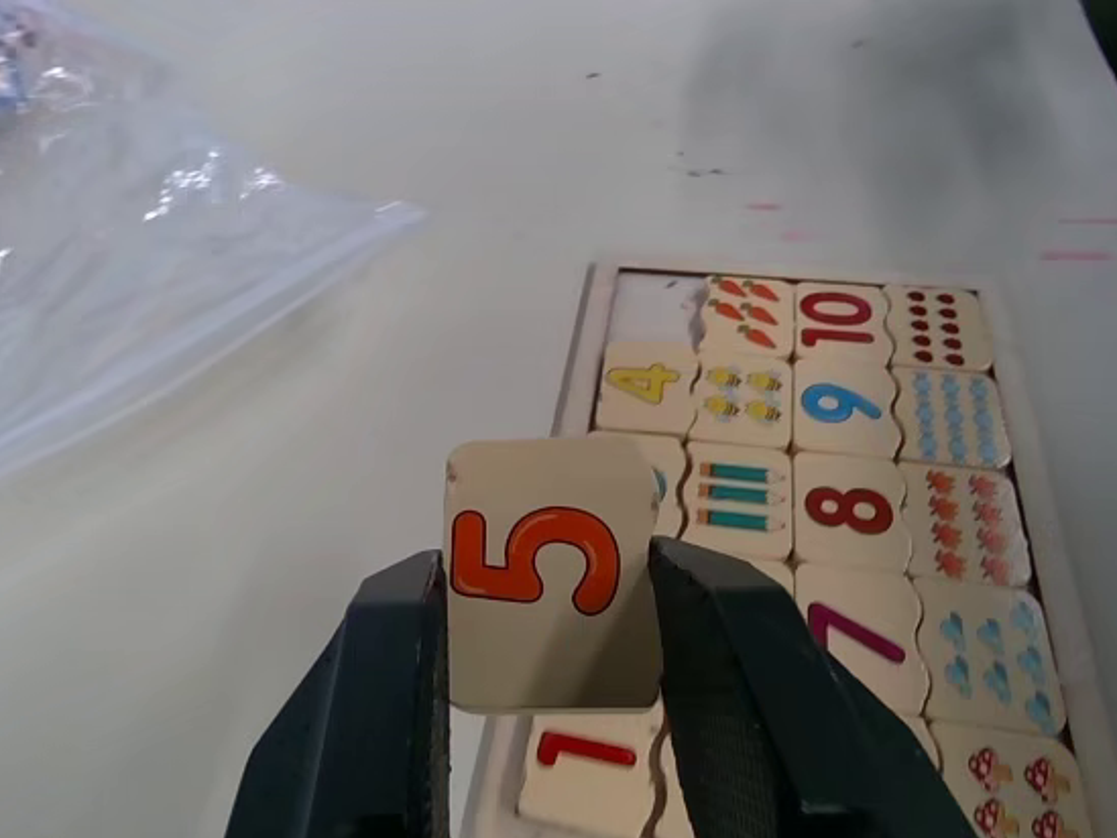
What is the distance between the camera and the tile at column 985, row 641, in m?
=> 0.181 m
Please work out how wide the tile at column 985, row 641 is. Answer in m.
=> 0.028 m
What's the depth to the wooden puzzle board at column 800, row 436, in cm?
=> 22.1 cm
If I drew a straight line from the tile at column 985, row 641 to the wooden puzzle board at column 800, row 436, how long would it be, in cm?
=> 6.9 cm
